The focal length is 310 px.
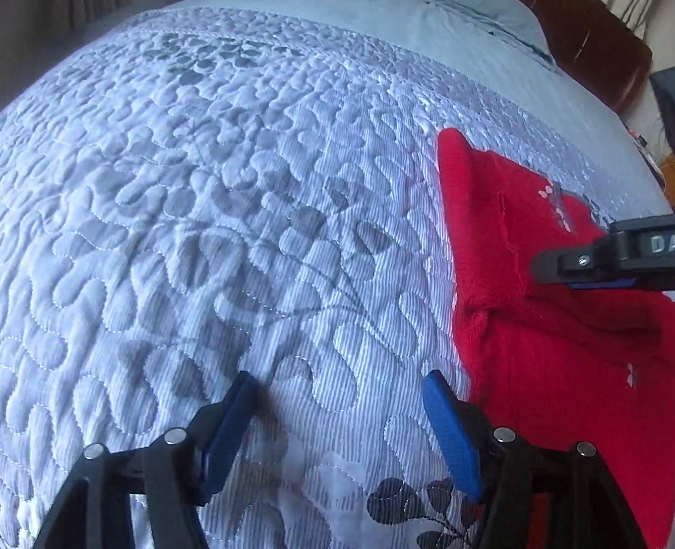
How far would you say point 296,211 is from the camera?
16.4 cm

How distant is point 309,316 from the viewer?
135 millimetres

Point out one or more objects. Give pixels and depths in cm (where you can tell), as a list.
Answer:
- sweater [563, 343]: 16.5 cm
- grey pillow [463, 2]
- brown headboard [586, 21]

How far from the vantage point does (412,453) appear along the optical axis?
0.113 m

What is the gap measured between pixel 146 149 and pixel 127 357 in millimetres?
134

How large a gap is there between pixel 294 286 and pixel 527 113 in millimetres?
528

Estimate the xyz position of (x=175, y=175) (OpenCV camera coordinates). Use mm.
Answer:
(-93, -59, 153)

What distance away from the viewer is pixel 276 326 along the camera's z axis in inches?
5.01

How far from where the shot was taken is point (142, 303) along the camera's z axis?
11.3cm

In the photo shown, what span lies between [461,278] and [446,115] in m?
0.214

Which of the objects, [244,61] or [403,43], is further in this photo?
[403,43]

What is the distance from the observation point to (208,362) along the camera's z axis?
0.110 meters

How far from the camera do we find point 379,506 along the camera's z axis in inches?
3.79

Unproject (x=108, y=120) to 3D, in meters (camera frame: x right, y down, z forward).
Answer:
(-0.173, -0.122, 0.161)

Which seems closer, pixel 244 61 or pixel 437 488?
pixel 437 488

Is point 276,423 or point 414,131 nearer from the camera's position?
point 276,423

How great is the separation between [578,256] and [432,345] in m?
0.110

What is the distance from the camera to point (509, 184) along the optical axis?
0.783 ft
